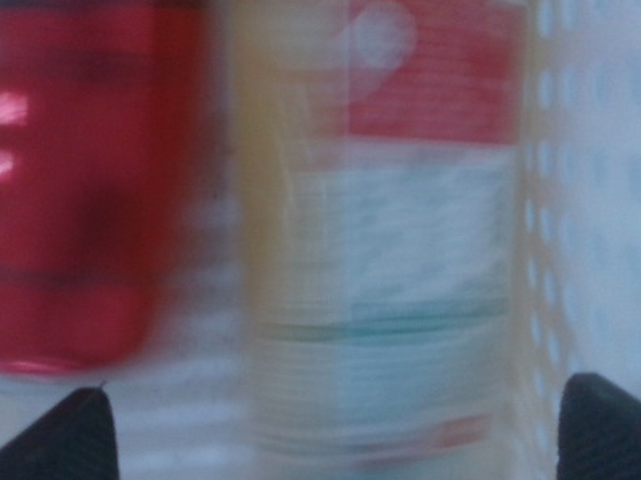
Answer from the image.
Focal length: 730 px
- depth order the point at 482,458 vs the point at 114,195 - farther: the point at 482,458
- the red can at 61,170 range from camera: 7.2 inches
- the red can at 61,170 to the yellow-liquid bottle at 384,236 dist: 3.3 inches
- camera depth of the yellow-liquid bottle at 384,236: 7.5 inches
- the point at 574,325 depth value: 7.2 inches
